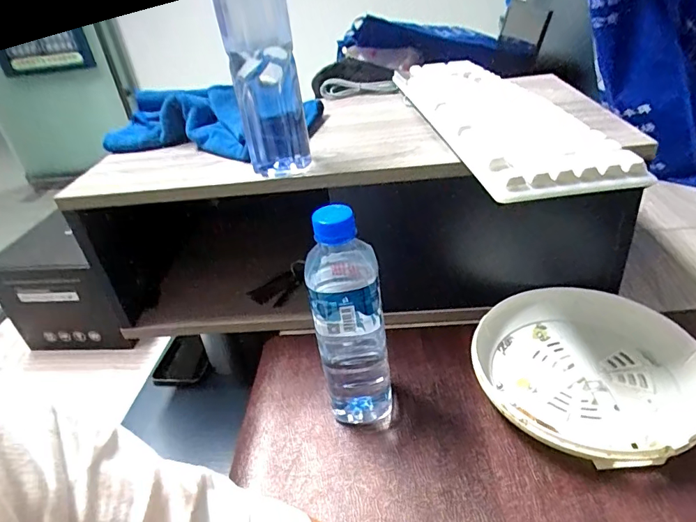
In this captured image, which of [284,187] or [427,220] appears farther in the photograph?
[427,220]

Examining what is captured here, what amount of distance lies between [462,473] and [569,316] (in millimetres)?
223

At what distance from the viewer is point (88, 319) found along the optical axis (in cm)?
73.9

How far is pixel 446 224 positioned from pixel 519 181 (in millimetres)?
168

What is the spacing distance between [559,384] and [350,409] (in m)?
0.20

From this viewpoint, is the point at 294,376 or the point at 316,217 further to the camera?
the point at 294,376

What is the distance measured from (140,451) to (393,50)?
1.47 m

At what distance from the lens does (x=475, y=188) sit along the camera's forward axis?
1.556 ft

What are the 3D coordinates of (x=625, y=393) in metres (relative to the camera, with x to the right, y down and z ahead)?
(0.259, 0.124, 0.431)

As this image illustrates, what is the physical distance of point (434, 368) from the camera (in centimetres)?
49.4

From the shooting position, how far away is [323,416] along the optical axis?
0.46 m

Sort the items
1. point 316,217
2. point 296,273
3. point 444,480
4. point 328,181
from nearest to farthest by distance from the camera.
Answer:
1. point 316,217
2. point 444,480
3. point 328,181
4. point 296,273

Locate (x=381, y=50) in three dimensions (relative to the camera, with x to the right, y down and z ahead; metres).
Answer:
(0.102, -0.646, 1.419)

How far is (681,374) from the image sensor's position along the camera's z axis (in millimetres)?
434

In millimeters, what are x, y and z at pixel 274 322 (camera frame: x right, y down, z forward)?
(-91, 76, 571)

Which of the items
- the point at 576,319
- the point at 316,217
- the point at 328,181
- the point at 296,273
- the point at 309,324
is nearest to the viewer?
the point at 316,217

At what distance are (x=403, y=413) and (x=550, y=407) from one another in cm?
13.7

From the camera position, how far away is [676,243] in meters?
0.63

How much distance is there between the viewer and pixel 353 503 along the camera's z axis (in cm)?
38.7

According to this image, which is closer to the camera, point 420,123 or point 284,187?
point 284,187

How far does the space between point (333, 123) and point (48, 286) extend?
0.50 metres

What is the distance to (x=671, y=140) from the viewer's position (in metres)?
0.76

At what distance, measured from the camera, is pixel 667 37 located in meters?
0.69
